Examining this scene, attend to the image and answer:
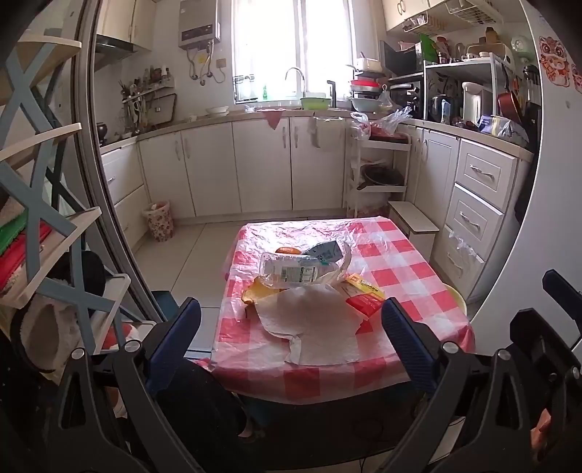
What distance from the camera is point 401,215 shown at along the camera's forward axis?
111.5 cm

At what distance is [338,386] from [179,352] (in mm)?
307

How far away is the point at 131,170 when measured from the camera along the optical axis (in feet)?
4.020

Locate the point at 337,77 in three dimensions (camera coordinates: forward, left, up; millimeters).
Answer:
(1543, -416, 1365)

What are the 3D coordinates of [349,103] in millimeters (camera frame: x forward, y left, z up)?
(1630, -518, 1143)

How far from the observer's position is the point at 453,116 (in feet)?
2.732

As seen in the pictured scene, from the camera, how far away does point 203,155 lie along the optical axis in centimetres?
136.4

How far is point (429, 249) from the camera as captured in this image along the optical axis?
3.376 feet

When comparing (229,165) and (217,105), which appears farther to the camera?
(217,105)

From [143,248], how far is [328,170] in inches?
56.18

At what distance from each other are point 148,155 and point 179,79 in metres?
0.812

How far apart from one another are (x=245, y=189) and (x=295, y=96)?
3.212 ft

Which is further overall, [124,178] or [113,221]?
[124,178]

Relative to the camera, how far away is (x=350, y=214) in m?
1.463

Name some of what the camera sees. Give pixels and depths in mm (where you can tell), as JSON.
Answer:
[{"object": "red-and-yellow packet", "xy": [363, 295], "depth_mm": 389}, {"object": "red-and-white checked plastic cloth", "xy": [400, 262], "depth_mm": 519}, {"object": "dark carton", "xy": [323, 250], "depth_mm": 453}, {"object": "clear plastic bottle", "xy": [291, 271]}, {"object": "crumpled white paper towel", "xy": [312, 323], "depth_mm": 367}, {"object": "shelf rack", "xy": [43, 218]}]

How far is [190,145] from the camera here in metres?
1.317

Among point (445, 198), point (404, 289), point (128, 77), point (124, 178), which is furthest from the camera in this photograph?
point (128, 77)

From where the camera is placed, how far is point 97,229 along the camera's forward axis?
0.398 m
